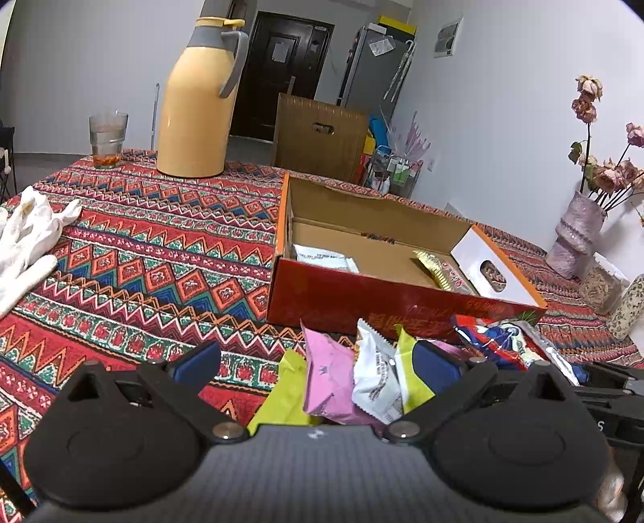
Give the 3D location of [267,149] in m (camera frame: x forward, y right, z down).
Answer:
(3.875, -0.693, -1.646)

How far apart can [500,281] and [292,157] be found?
928mm

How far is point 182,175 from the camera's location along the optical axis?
49.4 centimetres

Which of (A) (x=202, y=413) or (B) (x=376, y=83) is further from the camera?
(B) (x=376, y=83)

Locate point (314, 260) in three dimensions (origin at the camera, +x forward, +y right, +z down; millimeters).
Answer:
(347, -3, -9)

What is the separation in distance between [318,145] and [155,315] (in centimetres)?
104.2

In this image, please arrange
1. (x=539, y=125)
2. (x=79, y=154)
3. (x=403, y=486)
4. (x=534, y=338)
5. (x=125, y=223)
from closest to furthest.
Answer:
(x=403, y=486)
(x=534, y=338)
(x=125, y=223)
(x=539, y=125)
(x=79, y=154)

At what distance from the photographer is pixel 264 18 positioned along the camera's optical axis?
3.314 m

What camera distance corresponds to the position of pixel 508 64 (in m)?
1.051

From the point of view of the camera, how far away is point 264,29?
3427 mm

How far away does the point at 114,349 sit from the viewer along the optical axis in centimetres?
18.8

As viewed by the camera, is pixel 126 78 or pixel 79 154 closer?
pixel 126 78

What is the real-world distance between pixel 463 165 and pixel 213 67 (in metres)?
1.489

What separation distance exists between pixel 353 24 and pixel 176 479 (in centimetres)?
507.2

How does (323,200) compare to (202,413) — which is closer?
(202,413)

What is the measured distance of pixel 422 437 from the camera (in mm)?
57

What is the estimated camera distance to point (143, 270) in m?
0.272

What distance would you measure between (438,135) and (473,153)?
1.611 ft

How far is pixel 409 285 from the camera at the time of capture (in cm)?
24.2

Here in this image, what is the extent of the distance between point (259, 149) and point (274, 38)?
190.6 cm

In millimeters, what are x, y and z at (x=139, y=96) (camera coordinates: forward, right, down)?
(2042, -1611, -1557)

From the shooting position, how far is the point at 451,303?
0.257 meters

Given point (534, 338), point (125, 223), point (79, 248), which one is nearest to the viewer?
point (534, 338)
